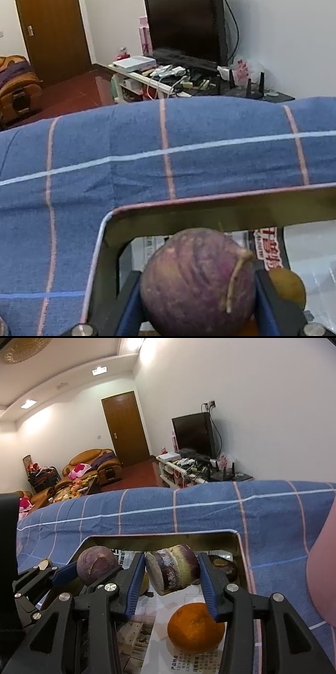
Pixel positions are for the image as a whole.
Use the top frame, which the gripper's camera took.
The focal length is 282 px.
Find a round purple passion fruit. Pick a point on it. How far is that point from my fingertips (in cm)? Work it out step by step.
Where the fingertips would meet: pixel (196, 280), depth ≈ 13.1 cm
Round purple passion fruit: pixel (192, 279), depth ≈ 9.0 cm
Ahead = object depth - fingertip depth = 9.0 - 13.1 = -4.1 cm
Right of the fingertips ≈ -0.1 cm
Down from the fingertips ≈ -1.1 cm
Straight-line distance = √(ahead² + right² + down²) = √((-4.1)² + (-0.1)² + (-1.1)²) = 4.2 cm
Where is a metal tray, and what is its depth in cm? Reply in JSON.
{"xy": [252, 205], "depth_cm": 15.2}
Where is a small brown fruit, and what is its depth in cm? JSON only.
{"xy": [291, 288], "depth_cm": 12.5}
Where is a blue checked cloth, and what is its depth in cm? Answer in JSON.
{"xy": [22, 191], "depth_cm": 18.4}
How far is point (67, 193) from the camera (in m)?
0.181
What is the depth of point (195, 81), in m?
1.320
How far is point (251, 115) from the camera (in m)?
0.186
